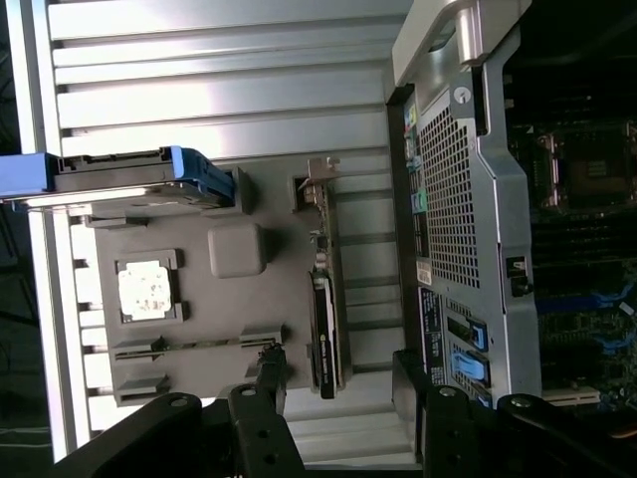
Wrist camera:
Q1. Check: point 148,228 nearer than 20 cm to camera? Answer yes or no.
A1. no

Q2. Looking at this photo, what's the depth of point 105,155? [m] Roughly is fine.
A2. 0.20

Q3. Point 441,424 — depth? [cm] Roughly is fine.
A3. 9

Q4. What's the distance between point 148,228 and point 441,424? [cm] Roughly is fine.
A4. 32

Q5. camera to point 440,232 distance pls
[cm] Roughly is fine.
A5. 28

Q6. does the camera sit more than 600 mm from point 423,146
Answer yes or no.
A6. no

